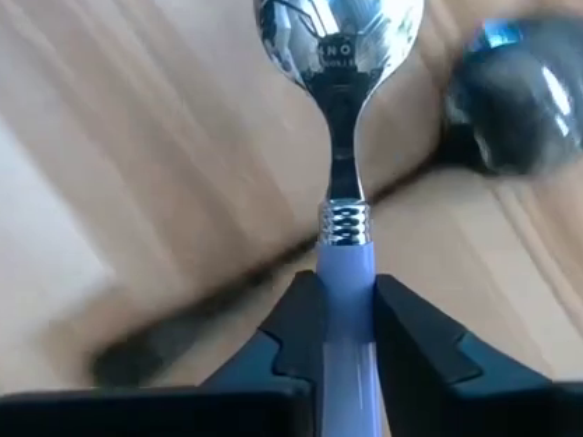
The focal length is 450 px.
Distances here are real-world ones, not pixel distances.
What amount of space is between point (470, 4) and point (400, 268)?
7.5 centimetres

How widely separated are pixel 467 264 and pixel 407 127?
0.141 feet

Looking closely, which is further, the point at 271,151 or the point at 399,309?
the point at 271,151

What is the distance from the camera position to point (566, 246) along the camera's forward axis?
0.126 m

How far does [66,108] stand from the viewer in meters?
0.128

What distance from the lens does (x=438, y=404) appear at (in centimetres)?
6.4

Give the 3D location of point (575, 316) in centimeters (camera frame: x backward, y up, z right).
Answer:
(-12.9, -2.9, 8.4)

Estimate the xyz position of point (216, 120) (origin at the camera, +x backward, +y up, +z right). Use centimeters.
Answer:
(-12.6, 2.7, -2.1)

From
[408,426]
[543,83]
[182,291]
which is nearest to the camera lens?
[408,426]

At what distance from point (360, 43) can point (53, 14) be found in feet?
0.284

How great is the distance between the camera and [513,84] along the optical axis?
11.3 cm

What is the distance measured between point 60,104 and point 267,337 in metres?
0.096

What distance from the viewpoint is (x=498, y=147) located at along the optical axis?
0.380 ft

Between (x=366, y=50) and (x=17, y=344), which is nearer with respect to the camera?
(x=366, y=50)

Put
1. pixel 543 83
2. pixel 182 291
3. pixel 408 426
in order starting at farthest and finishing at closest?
pixel 182 291 → pixel 543 83 → pixel 408 426

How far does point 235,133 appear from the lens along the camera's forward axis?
0.127 m

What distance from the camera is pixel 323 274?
0.098 m

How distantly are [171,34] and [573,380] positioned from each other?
0.154 metres

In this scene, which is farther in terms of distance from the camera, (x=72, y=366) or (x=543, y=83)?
(x=72, y=366)

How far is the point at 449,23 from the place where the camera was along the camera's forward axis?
119 millimetres

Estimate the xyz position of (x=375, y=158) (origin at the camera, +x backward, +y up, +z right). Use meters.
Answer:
(-0.125, 0.017, 0.024)

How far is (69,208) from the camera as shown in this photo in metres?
0.132

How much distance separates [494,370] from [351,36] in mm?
68
